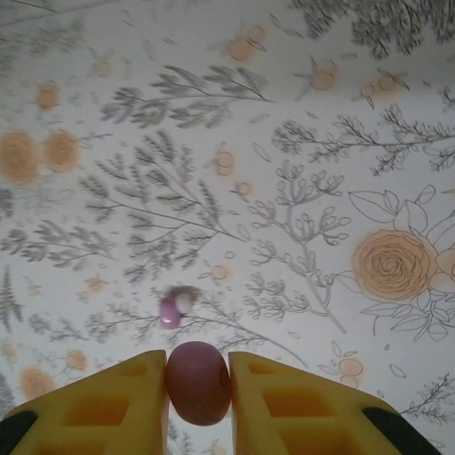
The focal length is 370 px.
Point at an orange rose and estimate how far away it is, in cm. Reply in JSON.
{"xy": [393, 261], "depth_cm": 19.5}
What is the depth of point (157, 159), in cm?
23.3
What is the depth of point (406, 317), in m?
0.20
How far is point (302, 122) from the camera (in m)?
0.20
